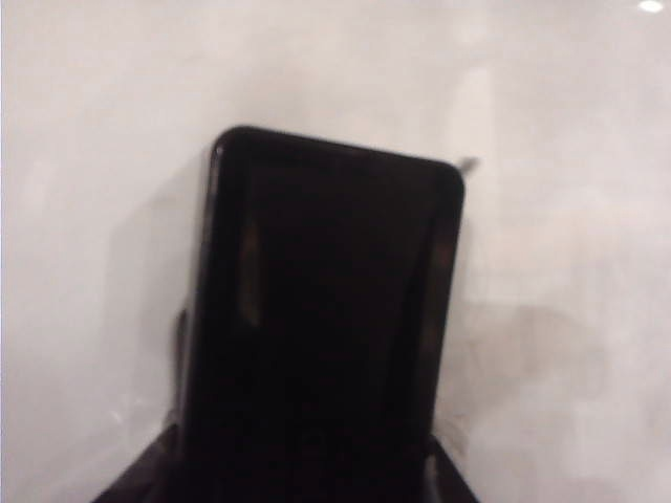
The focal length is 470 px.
[INFO] point (438, 465) depth from viewpoint: 8.7 cm
[INFO] camera-to-point (156, 485) distance: 8.0 cm
[INFO] distance camera to point (222, 432): 8.6 cm
[INFO] depth reading for point (337, 247): 8.4 cm
[INFO] point (298, 240) depth estimate: 8.3 cm
[INFO] point (315, 225) depth (from camera): 8.3 cm
